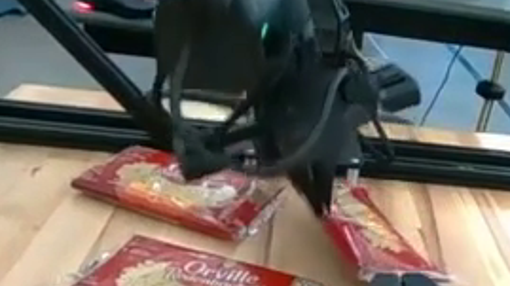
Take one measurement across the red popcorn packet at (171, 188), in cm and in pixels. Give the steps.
Real size ~ 16.9 cm
Endpoints: (92, 167), (267, 215)
Size in the image = sqrt((267 - 92)**2 + (215 - 167)**2) = 181 px
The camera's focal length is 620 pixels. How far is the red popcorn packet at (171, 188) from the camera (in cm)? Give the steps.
Depth = focal length * real size / size in the image = 620 * 16.9 / 181 = 57.9 cm
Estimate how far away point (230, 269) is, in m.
0.46
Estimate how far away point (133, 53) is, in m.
0.88
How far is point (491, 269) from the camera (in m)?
0.53
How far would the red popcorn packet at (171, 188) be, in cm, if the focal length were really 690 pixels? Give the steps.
Depth = focal length * real size / size in the image = 690 * 16.9 / 181 = 64.4 cm
